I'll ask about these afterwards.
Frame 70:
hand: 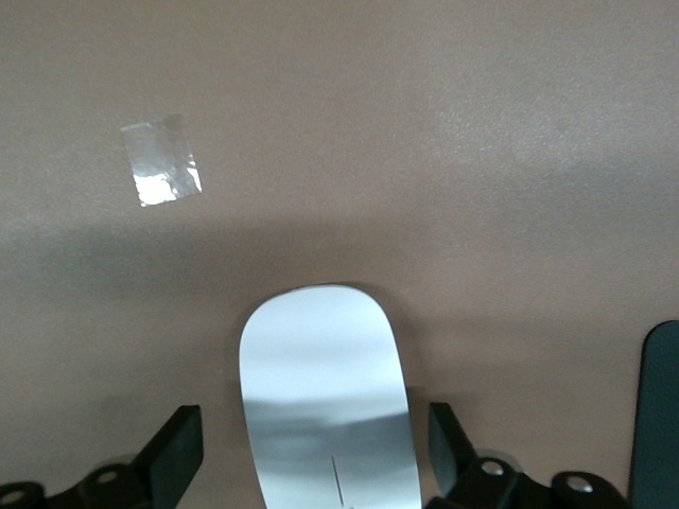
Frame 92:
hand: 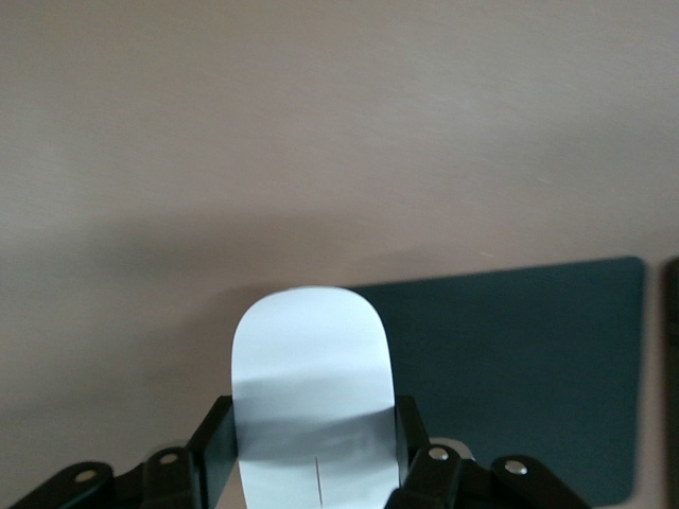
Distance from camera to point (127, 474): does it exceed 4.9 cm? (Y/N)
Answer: Y
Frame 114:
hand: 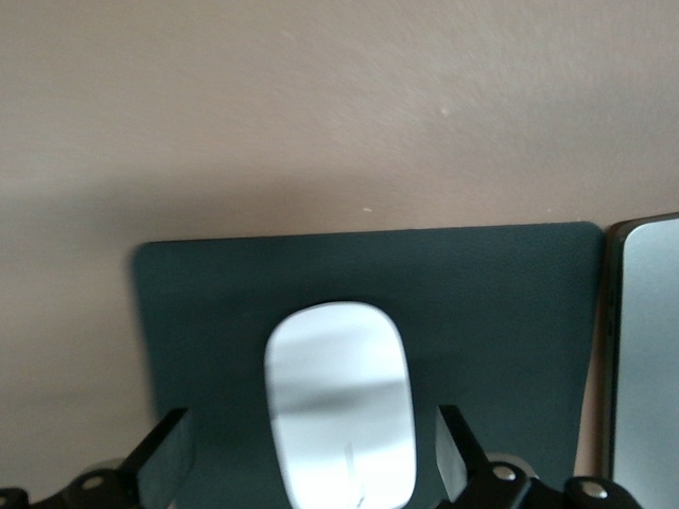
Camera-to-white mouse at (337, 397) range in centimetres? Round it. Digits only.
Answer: 17
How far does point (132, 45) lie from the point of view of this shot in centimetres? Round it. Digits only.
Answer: 15
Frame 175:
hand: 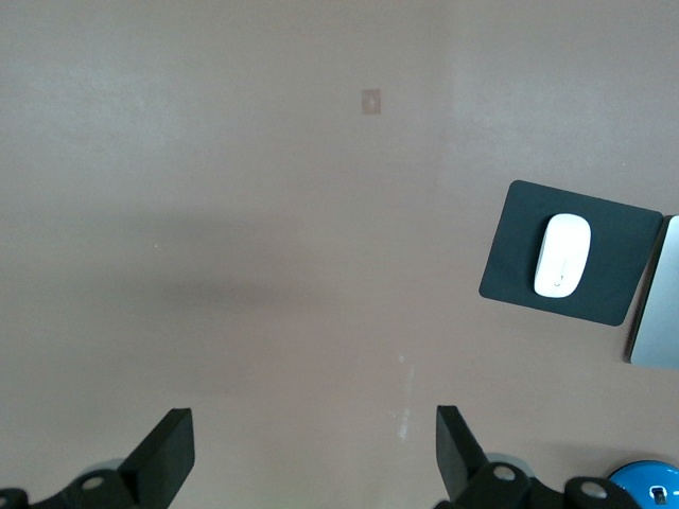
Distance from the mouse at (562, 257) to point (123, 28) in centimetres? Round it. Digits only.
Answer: 62
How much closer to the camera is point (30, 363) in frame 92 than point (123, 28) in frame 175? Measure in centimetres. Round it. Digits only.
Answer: 29
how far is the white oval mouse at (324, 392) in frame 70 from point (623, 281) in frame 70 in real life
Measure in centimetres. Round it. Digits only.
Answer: 12
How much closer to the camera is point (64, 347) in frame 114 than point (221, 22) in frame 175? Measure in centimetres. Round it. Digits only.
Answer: 32
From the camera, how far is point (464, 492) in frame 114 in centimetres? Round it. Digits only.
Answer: 9
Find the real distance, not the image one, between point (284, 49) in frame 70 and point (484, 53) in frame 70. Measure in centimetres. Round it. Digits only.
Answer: 7
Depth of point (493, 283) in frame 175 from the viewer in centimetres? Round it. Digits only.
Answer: 56
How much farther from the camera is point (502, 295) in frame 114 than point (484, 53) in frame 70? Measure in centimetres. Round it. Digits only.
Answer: 4
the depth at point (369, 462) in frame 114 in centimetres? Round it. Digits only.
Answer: 18
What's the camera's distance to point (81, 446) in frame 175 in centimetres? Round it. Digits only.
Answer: 64
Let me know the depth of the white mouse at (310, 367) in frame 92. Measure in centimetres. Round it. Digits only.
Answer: 14
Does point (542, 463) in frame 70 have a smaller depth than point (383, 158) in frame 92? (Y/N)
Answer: Y
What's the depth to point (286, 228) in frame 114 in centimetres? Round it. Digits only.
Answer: 17
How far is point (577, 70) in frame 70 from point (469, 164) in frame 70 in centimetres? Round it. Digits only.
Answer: 5
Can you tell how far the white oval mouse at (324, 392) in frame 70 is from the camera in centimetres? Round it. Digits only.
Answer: 15
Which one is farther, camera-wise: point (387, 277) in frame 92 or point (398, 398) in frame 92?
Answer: point (387, 277) in frame 92
